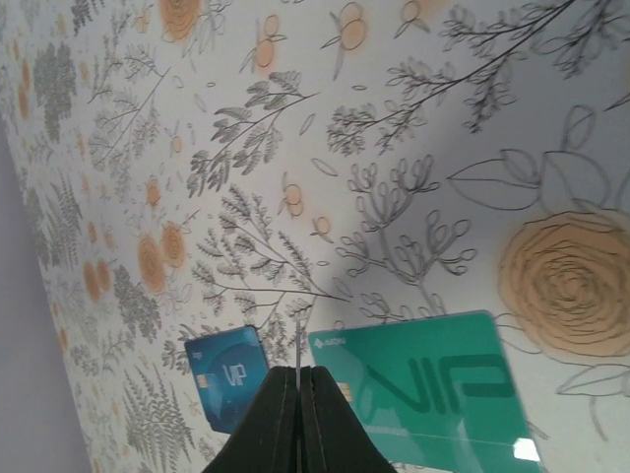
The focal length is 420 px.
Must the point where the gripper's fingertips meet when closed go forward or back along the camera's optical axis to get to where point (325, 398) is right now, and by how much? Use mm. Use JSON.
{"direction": "back", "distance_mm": 20}

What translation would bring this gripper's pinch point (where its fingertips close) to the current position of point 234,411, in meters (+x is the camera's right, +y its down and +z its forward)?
(-0.044, 0.067, 0.147)

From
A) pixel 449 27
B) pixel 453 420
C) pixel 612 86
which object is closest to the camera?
pixel 612 86

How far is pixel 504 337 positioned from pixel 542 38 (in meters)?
0.081

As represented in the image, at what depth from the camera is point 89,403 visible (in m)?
0.484

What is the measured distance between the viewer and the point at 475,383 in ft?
0.446

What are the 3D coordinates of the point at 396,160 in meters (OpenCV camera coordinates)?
(0.027, -0.025, 0.142)

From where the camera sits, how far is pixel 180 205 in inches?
9.80

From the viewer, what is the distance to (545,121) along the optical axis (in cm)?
11.0

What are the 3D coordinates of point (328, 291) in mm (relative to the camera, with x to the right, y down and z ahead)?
(5, 23, 175)

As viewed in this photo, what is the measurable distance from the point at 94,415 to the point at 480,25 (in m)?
0.537

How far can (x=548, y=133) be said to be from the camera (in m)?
0.110

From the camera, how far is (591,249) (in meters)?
0.108

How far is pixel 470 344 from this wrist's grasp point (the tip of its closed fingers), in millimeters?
65

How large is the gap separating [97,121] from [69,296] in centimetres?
24.0

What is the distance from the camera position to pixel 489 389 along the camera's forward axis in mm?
133

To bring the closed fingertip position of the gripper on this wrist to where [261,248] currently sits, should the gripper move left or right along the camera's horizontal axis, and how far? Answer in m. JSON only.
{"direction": "left", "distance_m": 0.023}

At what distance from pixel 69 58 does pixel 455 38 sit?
13.26 inches

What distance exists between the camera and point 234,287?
0.223 meters

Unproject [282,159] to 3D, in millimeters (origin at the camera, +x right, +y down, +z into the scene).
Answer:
(-14, -33, 181)

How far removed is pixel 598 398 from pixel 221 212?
0.172 meters

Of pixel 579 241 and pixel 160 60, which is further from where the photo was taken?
pixel 160 60

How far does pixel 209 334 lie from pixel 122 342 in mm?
158

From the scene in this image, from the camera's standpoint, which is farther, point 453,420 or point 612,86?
point 453,420

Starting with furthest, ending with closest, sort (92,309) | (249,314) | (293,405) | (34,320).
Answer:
(34,320), (92,309), (249,314), (293,405)

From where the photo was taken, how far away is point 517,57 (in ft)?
0.368

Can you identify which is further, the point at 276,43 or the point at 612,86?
the point at 276,43
